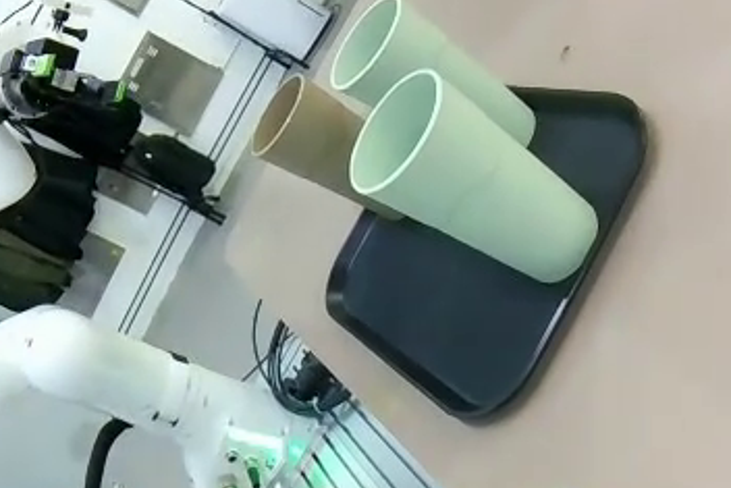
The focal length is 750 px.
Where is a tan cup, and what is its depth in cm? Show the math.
Location: (306, 136)
Opposite edges: (322, 185), (355, 113)
Size in the image = sqrt((355 - 322)^2 + (185 - 113)^2) = 79 px
True size: about 7.2 cm
Depth = focal length * true size / size in the image = 750 * 7.2 / 79 = 68.4 cm
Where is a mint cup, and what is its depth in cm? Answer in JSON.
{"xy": [430, 156], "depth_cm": 41.9}
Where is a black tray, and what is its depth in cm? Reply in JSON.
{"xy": [453, 318], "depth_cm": 59.7}
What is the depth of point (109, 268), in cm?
432.0
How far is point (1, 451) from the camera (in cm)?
419.5
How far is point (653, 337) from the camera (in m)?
0.423
